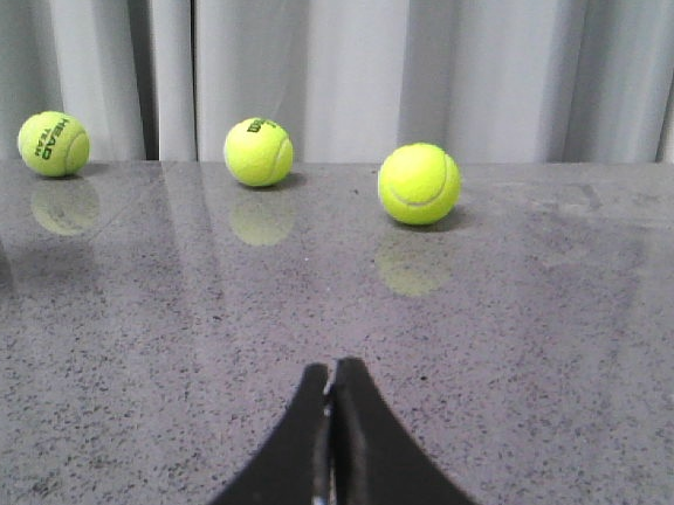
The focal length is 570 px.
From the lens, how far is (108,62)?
24.73 inches

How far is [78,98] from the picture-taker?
0.65 metres

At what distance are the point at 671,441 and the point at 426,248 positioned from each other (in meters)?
0.22

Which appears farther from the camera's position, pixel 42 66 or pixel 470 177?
pixel 42 66

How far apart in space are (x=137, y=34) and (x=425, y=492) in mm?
663

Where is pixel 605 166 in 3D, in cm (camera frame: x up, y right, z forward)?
(9.7, 30.2, 65.4)

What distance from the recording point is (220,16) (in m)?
0.60

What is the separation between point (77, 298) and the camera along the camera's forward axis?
0.36 metres

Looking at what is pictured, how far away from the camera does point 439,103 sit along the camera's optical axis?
654 millimetres

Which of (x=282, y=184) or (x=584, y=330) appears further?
(x=282, y=184)

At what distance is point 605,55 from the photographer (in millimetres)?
639

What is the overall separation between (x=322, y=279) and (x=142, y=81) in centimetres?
40.4

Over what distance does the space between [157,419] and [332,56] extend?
478mm

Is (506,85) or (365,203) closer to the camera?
(365,203)

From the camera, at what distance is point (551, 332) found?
32.4cm

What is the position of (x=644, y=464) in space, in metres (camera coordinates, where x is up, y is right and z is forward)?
(-0.084, 0.121, 0.232)

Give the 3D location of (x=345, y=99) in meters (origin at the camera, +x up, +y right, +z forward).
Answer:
(0.172, 0.010, 0.649)

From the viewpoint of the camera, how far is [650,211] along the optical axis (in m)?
0.51

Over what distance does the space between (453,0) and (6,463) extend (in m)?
0.57

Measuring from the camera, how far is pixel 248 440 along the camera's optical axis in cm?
24.3

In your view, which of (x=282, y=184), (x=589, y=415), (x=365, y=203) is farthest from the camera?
(x=282, y=184)

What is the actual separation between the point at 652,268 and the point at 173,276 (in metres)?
0.33

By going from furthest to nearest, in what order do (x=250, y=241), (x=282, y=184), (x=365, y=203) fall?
(x=282, y=184) → (x=365, y=203) → (x=250, y=241)
